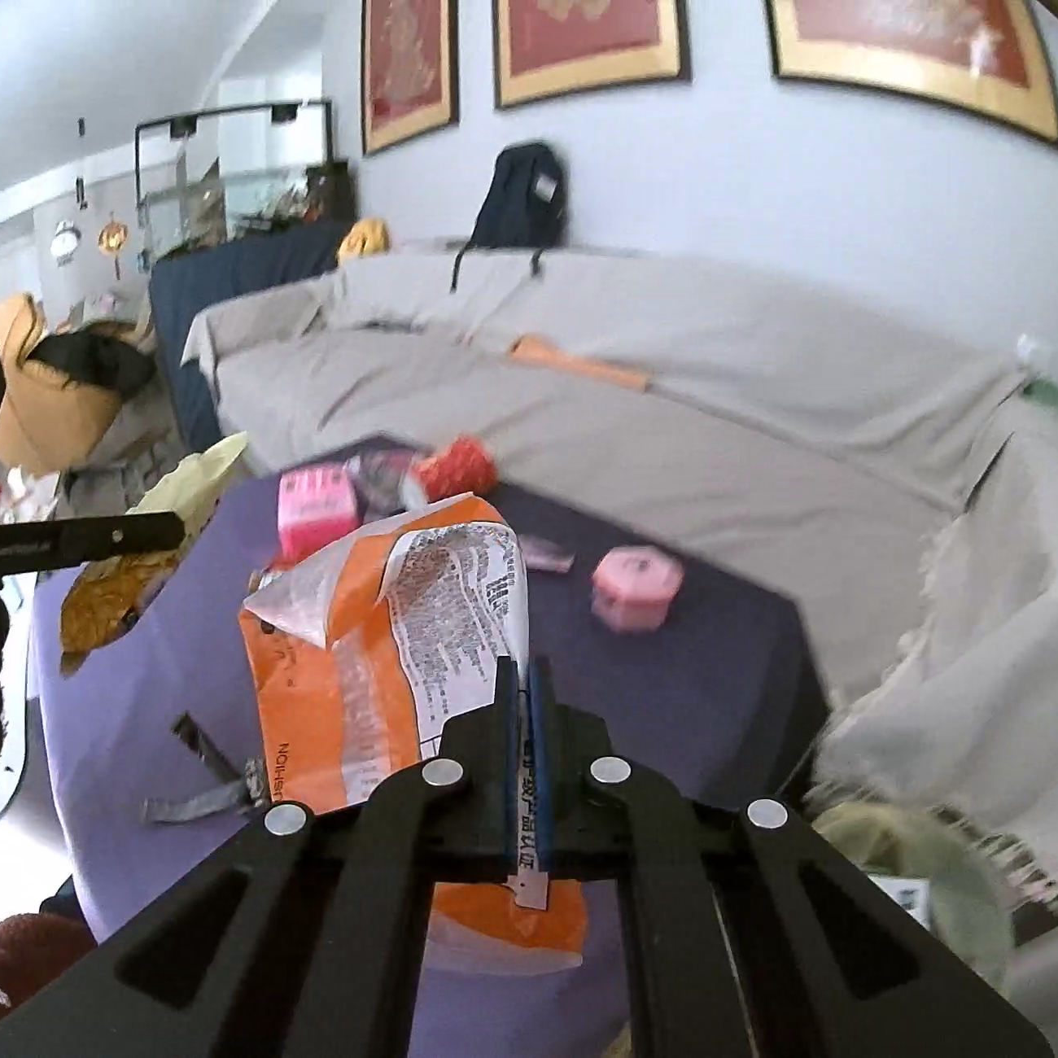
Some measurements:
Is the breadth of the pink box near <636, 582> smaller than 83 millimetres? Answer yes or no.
Yes
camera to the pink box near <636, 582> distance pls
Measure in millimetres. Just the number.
367
